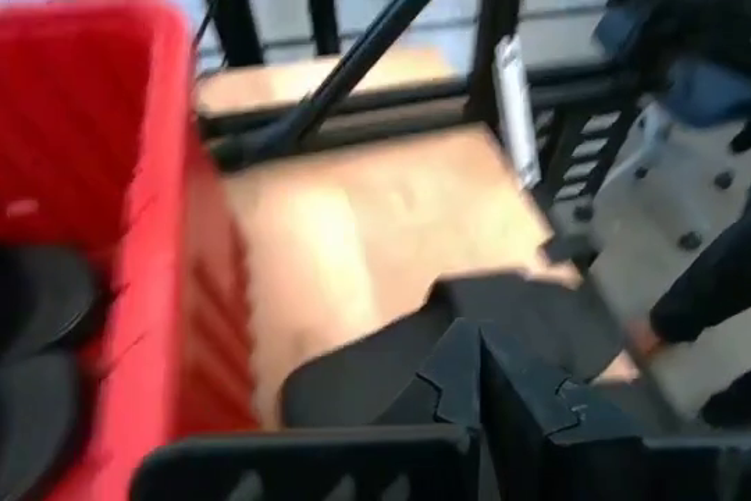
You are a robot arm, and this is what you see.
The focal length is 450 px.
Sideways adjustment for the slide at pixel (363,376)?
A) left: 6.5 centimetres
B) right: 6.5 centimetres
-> A) left: 6.5 centimetres
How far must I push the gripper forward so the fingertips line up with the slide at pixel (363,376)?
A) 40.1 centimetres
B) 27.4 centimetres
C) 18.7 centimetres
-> C) 18.7 centimetres
